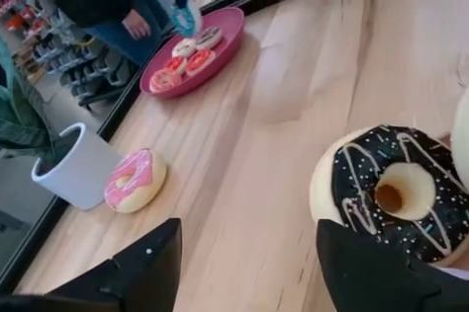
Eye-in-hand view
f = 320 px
- What would you say the width of the loose pink donut @ (138, 180) is, in cm? Round it.
- 8 cm
- Which is farther away in this picture, the chocolate donut @ (397, 195) or the loose pink donut @ (138, 180)?
- the loose pink donut
